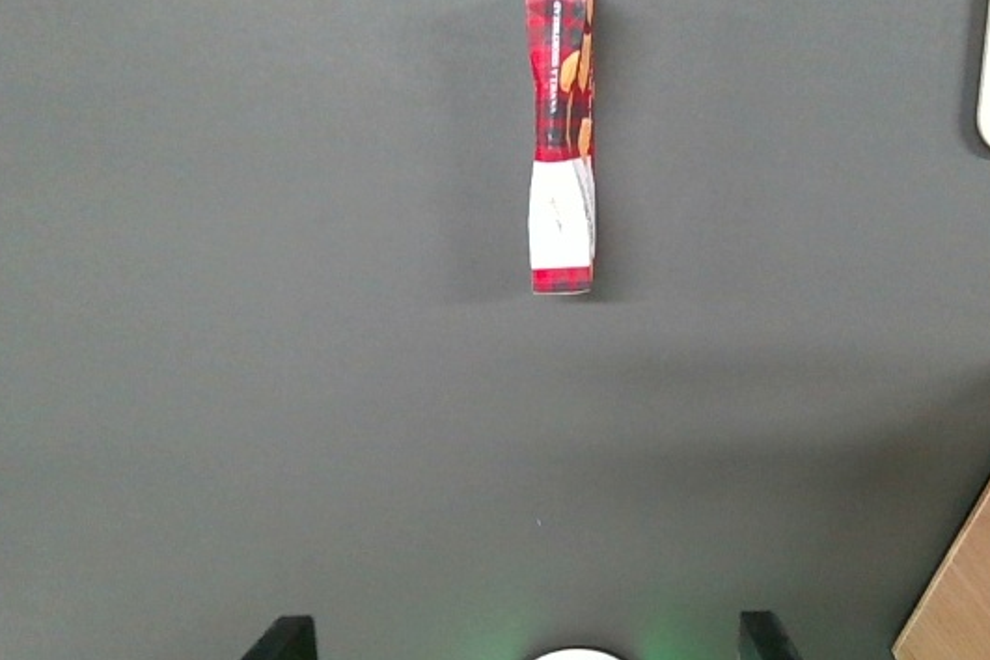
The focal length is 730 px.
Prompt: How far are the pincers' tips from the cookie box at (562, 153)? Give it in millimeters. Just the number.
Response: 377

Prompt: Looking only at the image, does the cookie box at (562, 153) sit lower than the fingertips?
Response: no

